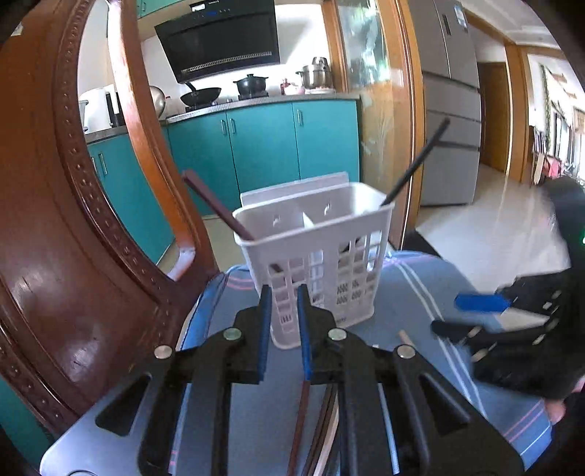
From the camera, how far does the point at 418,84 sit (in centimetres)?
70.6

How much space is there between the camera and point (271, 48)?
4.185 feet

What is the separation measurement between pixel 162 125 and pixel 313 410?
154.5cm

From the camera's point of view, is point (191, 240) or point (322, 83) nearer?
point (191, 240)

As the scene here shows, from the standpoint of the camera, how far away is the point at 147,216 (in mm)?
1022

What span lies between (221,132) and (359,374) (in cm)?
146.5

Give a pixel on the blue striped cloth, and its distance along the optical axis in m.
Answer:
(431, 293), 0.251 m

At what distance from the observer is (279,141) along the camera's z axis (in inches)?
52.30

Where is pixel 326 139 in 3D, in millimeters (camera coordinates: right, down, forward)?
(279, -625, 1329)

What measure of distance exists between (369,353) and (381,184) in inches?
49.79

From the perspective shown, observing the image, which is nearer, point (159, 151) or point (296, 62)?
point (159, 151)

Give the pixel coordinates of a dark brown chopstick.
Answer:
(216, 205)

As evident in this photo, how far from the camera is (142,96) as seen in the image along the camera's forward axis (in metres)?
0.18

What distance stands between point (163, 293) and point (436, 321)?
0.31m

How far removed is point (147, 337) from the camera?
0.16 m

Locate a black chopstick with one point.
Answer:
(412, 167)

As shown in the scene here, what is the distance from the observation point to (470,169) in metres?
1.23

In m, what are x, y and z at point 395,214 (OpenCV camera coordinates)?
(0.574, -0.117, 1.044)

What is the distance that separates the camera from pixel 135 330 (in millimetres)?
152

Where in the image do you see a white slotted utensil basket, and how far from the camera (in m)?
(321, 263), 0.188 m

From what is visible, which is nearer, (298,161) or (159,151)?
(159,151)
